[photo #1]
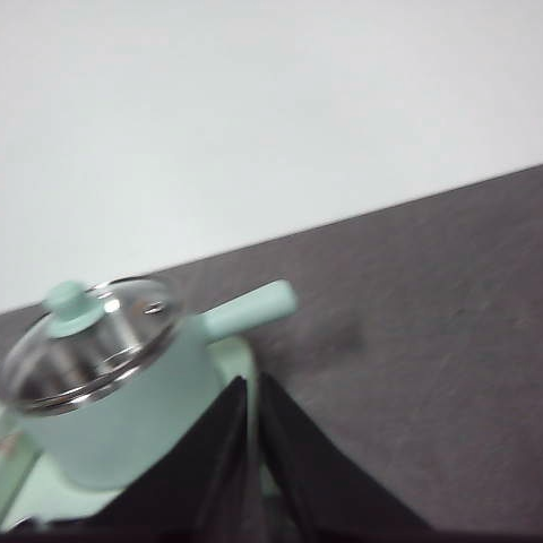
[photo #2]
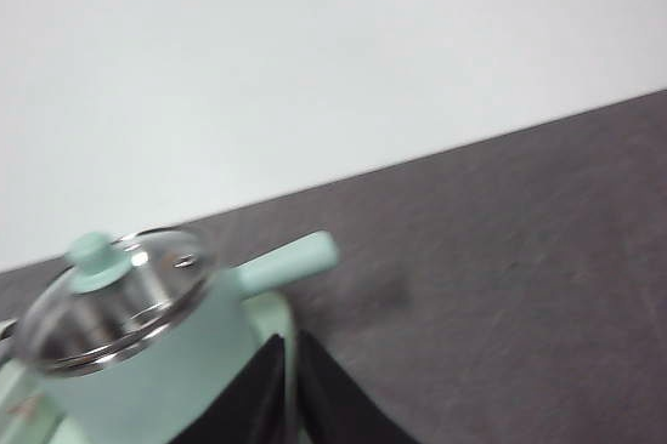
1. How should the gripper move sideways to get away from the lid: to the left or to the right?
Right
